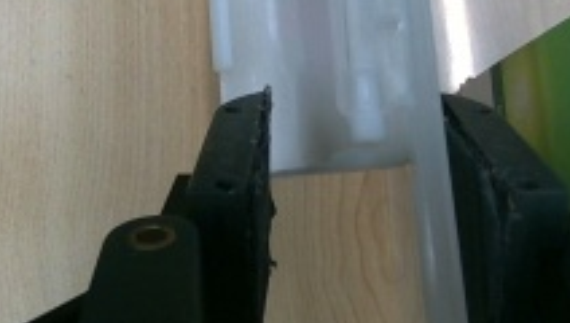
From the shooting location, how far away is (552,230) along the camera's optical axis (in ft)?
0.227

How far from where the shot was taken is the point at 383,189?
17.3cm

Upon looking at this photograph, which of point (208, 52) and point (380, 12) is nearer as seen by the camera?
point (380, 12)

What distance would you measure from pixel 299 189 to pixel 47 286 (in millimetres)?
81

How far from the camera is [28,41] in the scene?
0.183m

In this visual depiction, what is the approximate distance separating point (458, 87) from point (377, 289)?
0.064 metres

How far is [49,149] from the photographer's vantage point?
181 millimetres

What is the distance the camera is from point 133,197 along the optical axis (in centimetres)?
17.9

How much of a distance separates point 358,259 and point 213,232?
0.105 metres

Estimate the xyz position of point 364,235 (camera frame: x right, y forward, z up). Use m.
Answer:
(0.023, 0.173, -0.021)

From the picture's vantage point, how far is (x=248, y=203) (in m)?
0.074

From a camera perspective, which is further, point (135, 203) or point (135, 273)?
point (135, 203)

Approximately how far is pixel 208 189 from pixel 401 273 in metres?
0.110

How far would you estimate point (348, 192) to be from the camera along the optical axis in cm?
17.4

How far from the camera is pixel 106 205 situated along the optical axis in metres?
0.180

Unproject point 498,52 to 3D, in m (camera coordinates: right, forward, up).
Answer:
(0.064, 0.171, 0.033)

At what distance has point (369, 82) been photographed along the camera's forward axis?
0.067 meters

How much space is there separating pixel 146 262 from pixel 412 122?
0.111 ft

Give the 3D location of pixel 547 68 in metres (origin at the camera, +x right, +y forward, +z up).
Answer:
(0.047, 0.102, 0.017)
